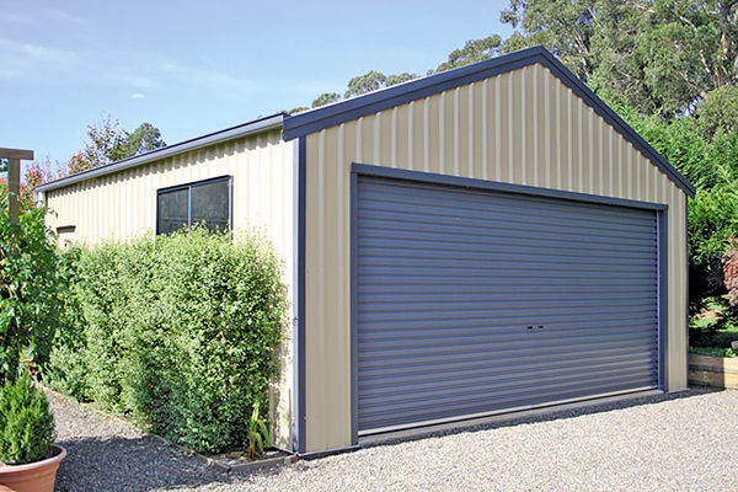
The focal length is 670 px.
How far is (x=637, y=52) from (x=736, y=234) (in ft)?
74.1

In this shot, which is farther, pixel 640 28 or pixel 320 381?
pixel 640 28

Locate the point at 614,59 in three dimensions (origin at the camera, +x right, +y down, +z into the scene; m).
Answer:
(11.57, -8.78, 31.78)

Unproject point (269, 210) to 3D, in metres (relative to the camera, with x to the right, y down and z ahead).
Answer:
(-0.96, -0.34, 6.52)

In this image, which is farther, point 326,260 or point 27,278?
point 326,260

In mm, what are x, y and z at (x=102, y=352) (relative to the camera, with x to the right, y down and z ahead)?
(-3081, 1231, 7801)

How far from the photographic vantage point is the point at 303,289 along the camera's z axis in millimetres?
6160

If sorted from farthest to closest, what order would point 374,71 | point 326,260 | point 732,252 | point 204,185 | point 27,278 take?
point 374,71, point 732,252, point 204,185, point 326,260, point 27,278

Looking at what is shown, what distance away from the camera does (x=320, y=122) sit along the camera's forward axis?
6371mm

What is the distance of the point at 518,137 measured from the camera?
27.5ft

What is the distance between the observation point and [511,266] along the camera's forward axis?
8.16 m

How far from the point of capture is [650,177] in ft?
32.7

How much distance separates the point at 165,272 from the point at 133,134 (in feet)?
138

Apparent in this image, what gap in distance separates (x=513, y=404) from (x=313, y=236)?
351cm

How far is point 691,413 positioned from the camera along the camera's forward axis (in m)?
8.38

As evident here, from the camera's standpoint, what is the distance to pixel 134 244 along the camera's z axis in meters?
7.38

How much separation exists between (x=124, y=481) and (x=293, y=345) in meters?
1.76

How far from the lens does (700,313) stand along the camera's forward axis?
12375mm

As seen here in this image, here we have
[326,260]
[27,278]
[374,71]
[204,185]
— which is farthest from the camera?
[374,71]

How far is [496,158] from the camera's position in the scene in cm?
805

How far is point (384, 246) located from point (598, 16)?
102ft

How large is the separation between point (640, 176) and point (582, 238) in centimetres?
162
